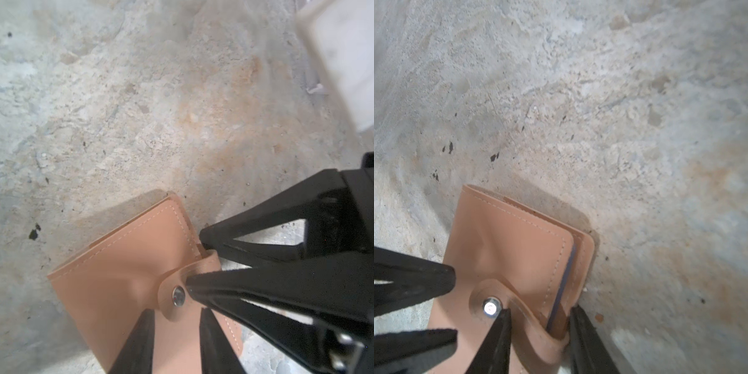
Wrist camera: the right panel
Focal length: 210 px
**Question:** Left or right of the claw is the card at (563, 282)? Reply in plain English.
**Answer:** Right for the card at (563, 282).

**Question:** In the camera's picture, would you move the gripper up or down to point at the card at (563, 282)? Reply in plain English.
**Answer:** Shift up.

